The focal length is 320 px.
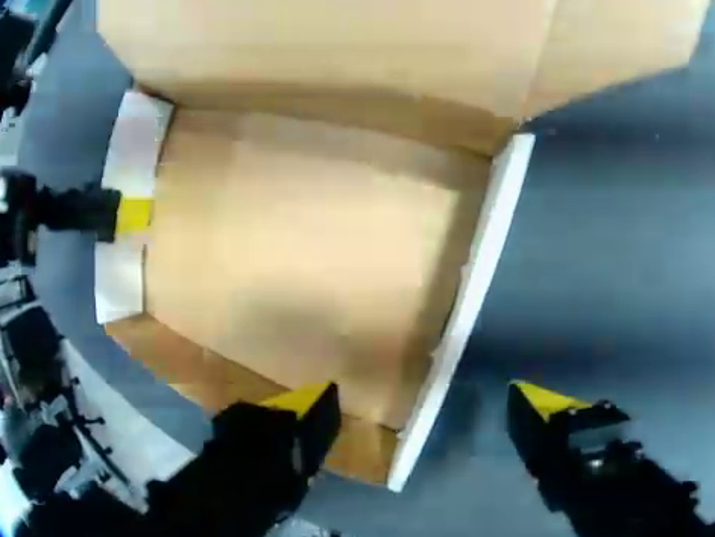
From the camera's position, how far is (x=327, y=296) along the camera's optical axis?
0.148 m

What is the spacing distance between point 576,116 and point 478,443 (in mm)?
176

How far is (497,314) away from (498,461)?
9.1 cm

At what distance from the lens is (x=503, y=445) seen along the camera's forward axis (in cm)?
14.1

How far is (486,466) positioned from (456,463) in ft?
0.059

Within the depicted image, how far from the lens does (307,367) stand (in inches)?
6.17

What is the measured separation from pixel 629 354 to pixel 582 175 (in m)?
0.098

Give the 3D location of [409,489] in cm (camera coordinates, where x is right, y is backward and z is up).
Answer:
(2.5, -15.9, -13.5)

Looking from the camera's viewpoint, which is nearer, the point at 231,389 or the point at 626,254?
the point at 626,254

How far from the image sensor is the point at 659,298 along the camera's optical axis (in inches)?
4.27

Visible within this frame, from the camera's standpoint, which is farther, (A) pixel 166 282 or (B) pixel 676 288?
(A) pixel 166 282

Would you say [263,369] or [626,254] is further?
[263,369]

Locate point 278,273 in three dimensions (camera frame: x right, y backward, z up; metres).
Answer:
(-0.039, -0.153, -0.003)

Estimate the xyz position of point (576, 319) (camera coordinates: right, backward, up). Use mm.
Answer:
(102, -123, -25)

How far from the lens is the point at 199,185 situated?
160mm

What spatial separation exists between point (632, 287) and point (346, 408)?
0.160 metres

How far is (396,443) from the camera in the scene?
141 mm

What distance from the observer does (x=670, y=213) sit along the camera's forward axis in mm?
101

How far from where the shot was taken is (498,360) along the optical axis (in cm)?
13.5

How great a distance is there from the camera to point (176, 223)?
16.7 cm

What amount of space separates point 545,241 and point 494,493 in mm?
154
